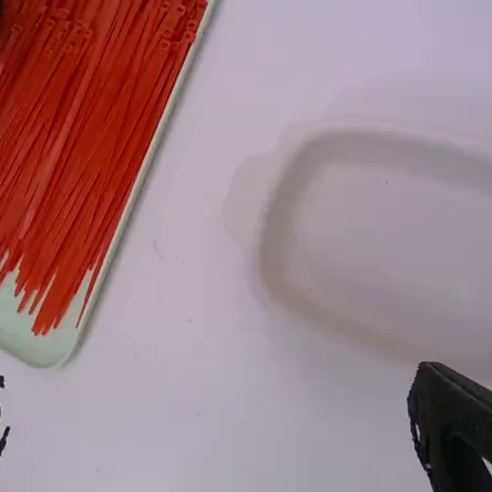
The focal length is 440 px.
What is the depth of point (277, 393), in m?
0.304
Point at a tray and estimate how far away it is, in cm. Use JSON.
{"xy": [16, 332], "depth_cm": 37.1}
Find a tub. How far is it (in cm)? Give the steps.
Position in the image: (293, 161)
Edge pixels: (391, 353), (448, 144)
Apparent size = sqrt((448 - 391)**2 + (353 - 144)**2) = 217 px
Physical size ~ 13.9 cm
Depth = focal length * physical size / apparent size = 440 * 13.9 / 217 = 28.2 cm
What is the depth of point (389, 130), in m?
0.275
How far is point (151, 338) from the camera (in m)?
0.337
